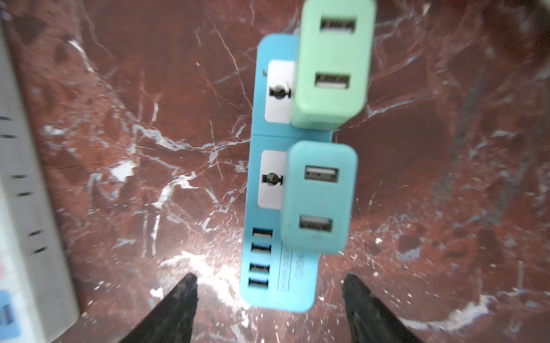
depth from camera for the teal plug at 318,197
0.073 metres

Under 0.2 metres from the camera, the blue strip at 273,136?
yes

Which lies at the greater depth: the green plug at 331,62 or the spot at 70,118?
the spot at 70,118

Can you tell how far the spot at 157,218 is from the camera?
0.160 metres

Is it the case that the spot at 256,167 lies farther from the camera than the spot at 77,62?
no

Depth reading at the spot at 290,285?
0.123 metres

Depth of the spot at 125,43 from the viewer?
0.151 metres

